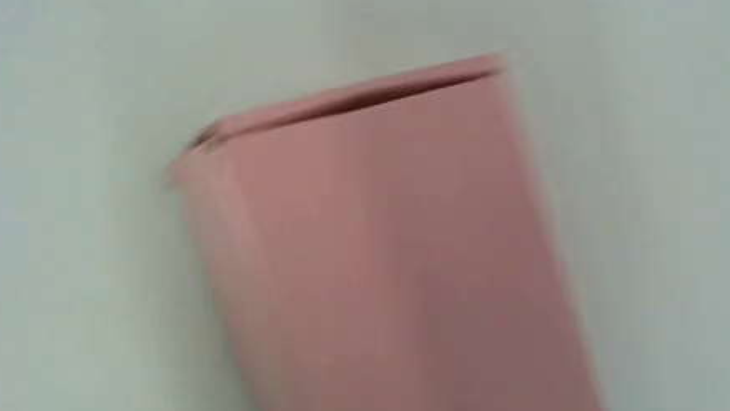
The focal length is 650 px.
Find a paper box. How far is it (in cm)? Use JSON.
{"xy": [396, 338], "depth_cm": 19.3}
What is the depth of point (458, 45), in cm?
26.5
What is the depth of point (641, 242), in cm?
31.6
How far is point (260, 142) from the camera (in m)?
0.176
